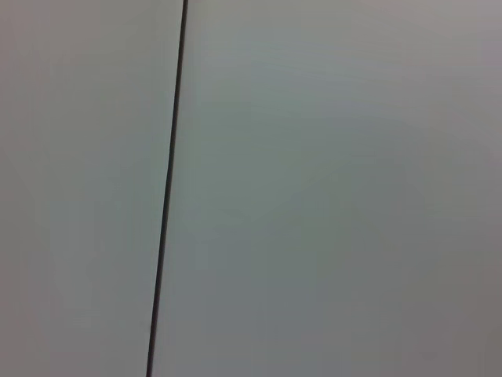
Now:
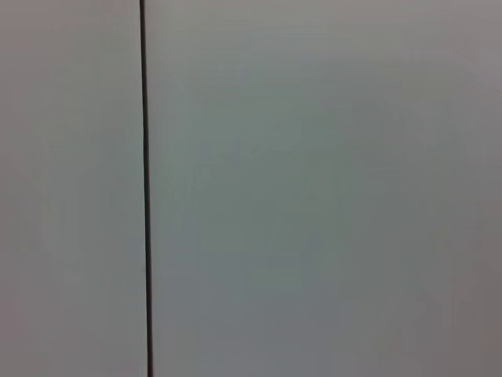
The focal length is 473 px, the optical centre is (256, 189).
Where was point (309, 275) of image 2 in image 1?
[318, 338]
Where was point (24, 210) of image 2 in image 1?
[37, 240]
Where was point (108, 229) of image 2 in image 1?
[119, 269]
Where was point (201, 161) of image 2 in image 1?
[220, 208]
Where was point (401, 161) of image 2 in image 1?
[421, 229]
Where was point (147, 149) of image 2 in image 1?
[168, 190]
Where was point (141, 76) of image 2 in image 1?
[171, 118]
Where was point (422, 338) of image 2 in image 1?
out of view
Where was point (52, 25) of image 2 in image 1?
[90, 59]
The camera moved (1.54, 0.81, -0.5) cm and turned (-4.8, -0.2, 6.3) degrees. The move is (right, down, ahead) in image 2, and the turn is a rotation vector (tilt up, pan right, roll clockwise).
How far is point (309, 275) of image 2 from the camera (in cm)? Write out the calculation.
Match in image 1: (318, 338)
Lens distortion: small
Corrected for the turn = (318, 338) rotated by (4.8, 0.2, -6.3) degrees = (332, 288)
Shift in x = 332 - 309 = 23 px
Pixels from centre = 332 - 256 = 76 px
Depth = (focal length × move right - pixels from centre × move ahead) / shift = (473 × 1.54 - 76 × (-0.5)) / 23 = (728.42 - (-38)) / 23 = 766.42 / 23 = 33.3 cm
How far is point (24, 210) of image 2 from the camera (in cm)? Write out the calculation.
Match in image 1: (37, 240)
Lens distortion: small
Corrected for the turn = (37, 240) rotated by (4.8, 0.2, -6.3) degrees = (45, 224)
Shift in x = 45 - 24 = 21 px
Pixels from centre = 45 - 256 = -211 px
Depth = (focal length × move right - pixels from centre × move ahead) / shift = (473 × 1.54 - (-211) × (-0.5)) / 21 = (728.42 - 105.5) / 21 = 622.92 / 21 = 29.7 cm
